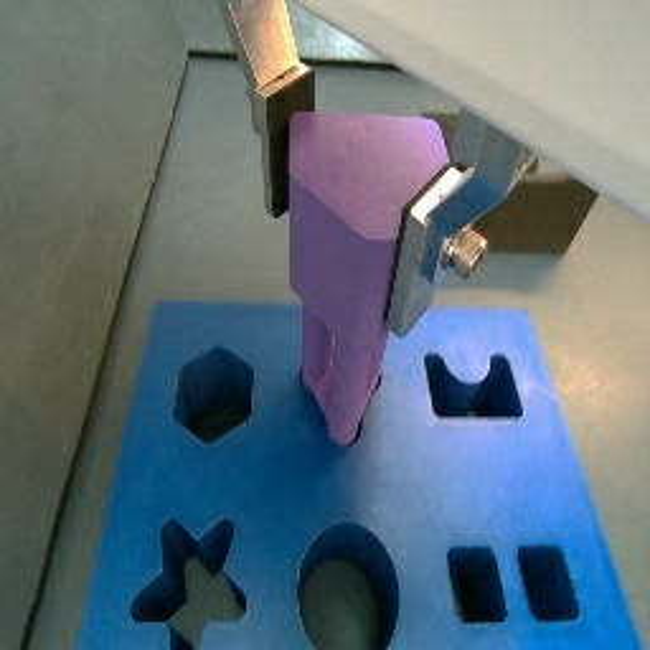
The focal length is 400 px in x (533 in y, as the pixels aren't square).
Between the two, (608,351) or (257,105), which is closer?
(257,105)

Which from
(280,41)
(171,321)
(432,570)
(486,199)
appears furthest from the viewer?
(171,321)

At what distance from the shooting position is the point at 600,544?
18.2 cm

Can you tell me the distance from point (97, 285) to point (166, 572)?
0.550ft

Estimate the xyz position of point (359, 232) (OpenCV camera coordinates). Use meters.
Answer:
(0.012, -0.021, 0.117)

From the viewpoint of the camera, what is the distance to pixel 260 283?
30.9 centimetres

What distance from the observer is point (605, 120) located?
0.189ft

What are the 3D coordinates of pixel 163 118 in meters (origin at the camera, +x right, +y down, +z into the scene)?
(-0.151, -0.154, 0.388)

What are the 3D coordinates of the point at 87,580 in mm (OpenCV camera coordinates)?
(-120, 99, 206)

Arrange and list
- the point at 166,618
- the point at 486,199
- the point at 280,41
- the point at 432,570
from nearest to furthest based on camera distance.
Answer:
the point at 486,199, the point at 280,41, the point at 432,570, the point at 166,618

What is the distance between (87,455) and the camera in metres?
0.236

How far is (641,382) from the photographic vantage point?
288 mm

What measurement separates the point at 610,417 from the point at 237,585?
0.262 metres

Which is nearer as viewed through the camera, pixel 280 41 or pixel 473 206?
pixel 473 206

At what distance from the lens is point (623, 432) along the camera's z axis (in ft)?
0.879

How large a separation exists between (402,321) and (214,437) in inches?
6.05

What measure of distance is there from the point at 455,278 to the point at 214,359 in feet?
0.669

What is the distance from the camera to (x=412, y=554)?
17.5 cm

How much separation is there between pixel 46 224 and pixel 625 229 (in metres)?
0.477

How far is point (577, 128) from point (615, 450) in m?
0.269

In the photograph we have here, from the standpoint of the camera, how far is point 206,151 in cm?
38.2

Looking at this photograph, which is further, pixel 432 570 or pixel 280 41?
pixel 432 570

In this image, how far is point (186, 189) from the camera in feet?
1.162
